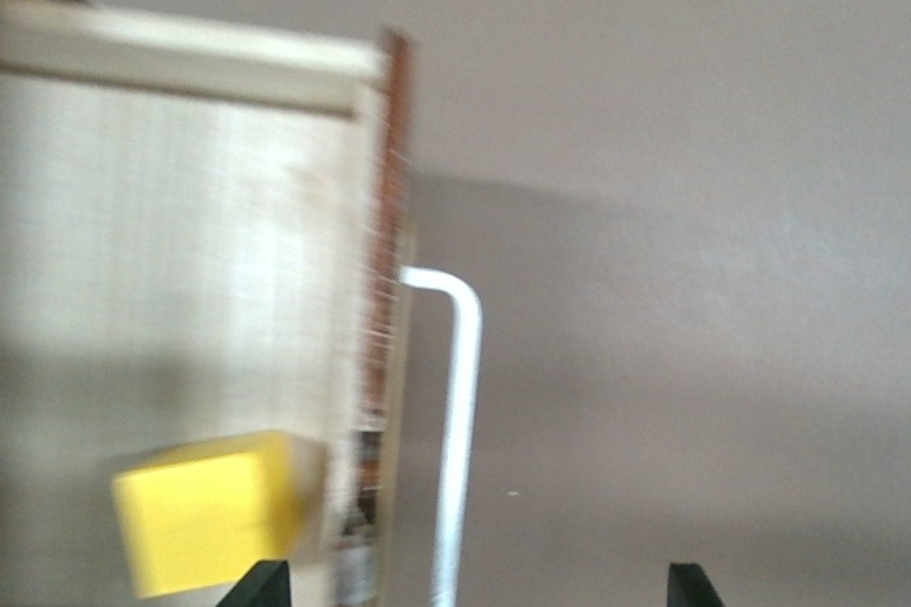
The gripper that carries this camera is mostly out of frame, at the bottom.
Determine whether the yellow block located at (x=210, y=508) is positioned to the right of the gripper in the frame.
No

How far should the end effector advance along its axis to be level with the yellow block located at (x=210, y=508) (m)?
0.074 m

